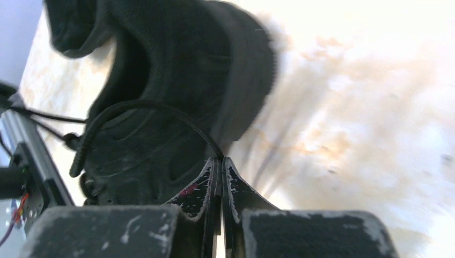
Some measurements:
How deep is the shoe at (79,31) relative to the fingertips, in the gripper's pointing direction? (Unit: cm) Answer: The shoe at (79,31): 21.6 cm.
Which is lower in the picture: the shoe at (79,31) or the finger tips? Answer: In the picture, the finger tips appear lower than the shoe at (79,31).
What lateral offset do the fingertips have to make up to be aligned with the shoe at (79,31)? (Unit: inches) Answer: About 7.6 in to the left, I think.
